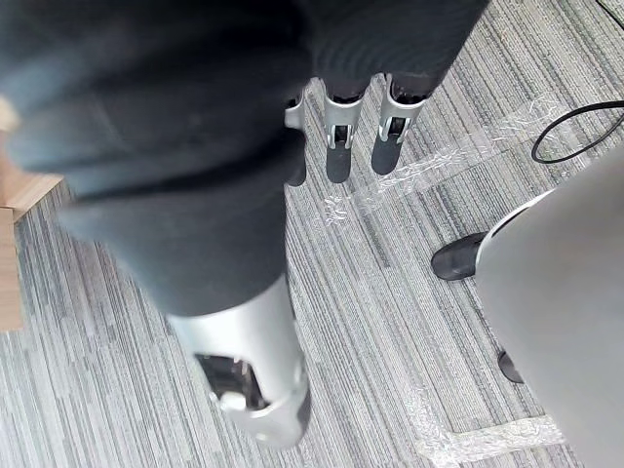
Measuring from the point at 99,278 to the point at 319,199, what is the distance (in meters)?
0.774

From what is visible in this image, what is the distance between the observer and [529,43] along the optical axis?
50.4cm

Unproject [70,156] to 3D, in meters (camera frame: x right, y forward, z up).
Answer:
(-0.030, 0.038, 0.011)

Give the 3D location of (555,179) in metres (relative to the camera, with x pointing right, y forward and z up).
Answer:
(0.419, 0.490, 0.109)

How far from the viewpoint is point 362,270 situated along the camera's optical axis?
60.8 cm

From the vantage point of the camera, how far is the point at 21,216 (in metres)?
1.126

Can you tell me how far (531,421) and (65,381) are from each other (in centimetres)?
134.3

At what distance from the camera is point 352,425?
0.616m

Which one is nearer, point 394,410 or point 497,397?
point 497,397

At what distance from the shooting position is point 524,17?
0.507m

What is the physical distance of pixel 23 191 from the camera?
1.024 m

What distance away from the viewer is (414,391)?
56.9cm

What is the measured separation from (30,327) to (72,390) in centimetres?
33.7

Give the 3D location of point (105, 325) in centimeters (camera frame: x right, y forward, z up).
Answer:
(-62.1, 93.5, -25.1)

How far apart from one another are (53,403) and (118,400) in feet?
1.284

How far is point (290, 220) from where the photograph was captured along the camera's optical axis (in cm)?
67.2

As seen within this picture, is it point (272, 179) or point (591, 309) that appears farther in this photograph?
point (591, 309)

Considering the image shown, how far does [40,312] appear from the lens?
1103mm

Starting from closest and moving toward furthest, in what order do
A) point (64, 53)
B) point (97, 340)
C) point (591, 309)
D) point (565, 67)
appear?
1. point (64, 53)
2. point (591, 309)
3. point (565, 67)
4. point (97, 340)

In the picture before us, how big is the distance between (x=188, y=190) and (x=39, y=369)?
5.012 ft

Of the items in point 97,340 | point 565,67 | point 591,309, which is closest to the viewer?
point 591,309

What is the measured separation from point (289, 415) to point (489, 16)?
2.387ft

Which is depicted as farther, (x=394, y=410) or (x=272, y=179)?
(x=394, y=410)
